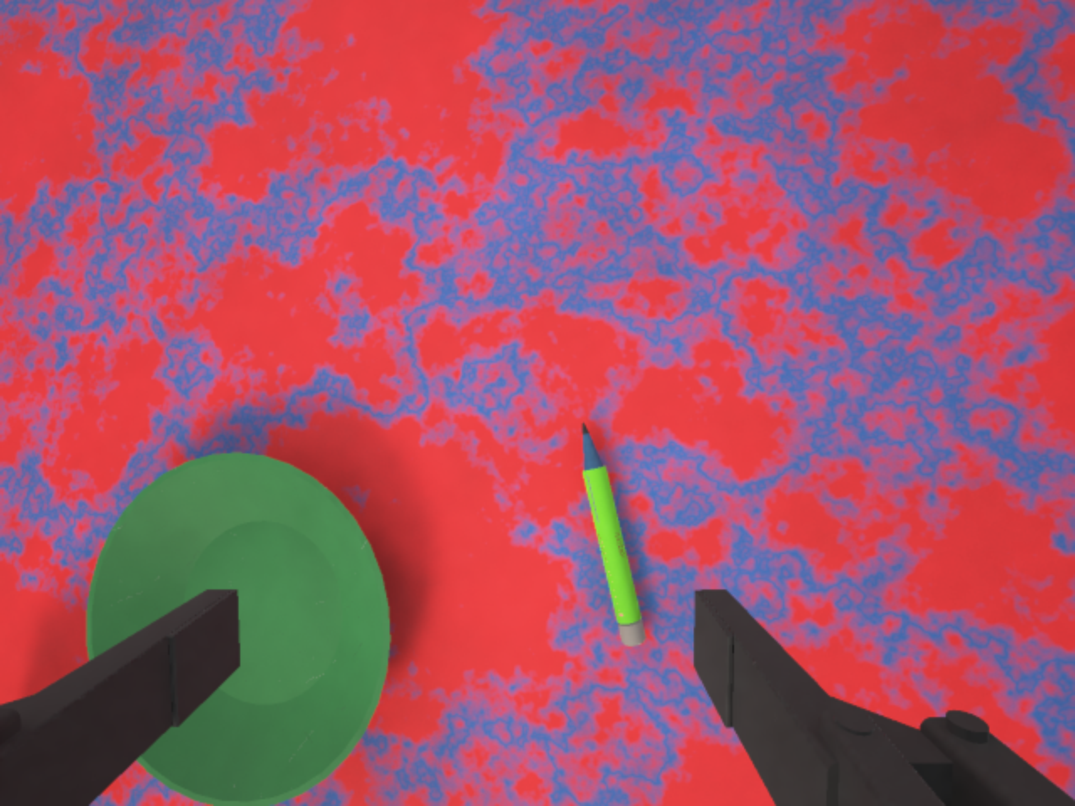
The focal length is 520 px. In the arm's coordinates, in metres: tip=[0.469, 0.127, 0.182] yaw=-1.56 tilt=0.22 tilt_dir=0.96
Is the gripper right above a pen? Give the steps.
Pen: at (612, 544)
Going straight down, the gripper lands at: (549, 535)
Gap right in the image ≈ 0.029 m
Gap up in the image ≈ -0.001 m
Image right, in the arm's axes = (cos(yaw), sin(yaw)) = (cos(-1.56), sin(-1.56)) = (0.011, -1.000)
Image up, in the arm's axes = (-sin(yaw), cos(yaw)) = (1.000, 0.011)
Move = gap right × image right + gap up × image up = 0.029 × (0.011, -1.000) + (-0.001) × (1.000, 0.011) = (-0.001, -0.029) m
New position = tip + move = (0.469, 0.127) + (-0.001, -0.029) = (0.468, 0.098) m
Distance to move = √((-0.001)² + (-0.029)²) = 0.029 m
Lined up (within 0.02 m)? 0.029 ≥ 0.02, so no
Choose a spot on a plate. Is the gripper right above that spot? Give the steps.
Plate: at (284, 622)
Going straight down, the gripper lands at: (549, 535)
Gap right in the image ≈ -0.129 m
Gap up in the image ≈ -0.045 m
Image right, in the arm's axes = (cos(yaw), sin(yaw)) = (cos(-1.56), sin(-1.56)) = (0.011, -1.000)
Image up, in the arm's axes = (-sin(yaw), cos(yaw)) = (1.000, 0.011)
Move = gap right × image right + gap up × image up = -0.129 × (0.011, -1.000) + (-0.045) × (1.000, 0.011) = (-0.046, 0.129) m
New position = tip + move = (0.469, 0.127) + (-0.046, 0.129) = (0.423, 0.256) m
Distance to move = √((-0.046)² + 0.129²) = 0.137 m
Lined up (within 0.02 m)? 0.137 ≥ 0.02, so no
